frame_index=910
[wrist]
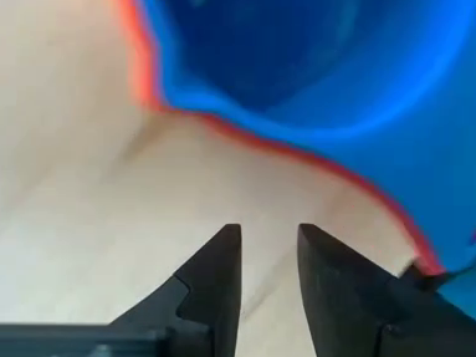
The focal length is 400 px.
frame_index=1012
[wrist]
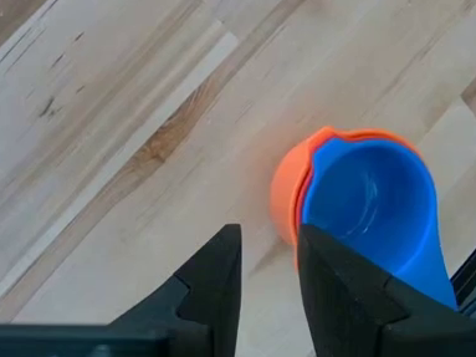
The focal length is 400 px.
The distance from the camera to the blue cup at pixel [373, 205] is 9.8 inches.
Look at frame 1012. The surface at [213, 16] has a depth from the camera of 9.1 inches.
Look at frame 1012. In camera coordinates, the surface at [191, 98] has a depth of 9.2 inches.
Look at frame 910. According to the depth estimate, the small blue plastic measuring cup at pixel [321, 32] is 5.2 inches from the camera.
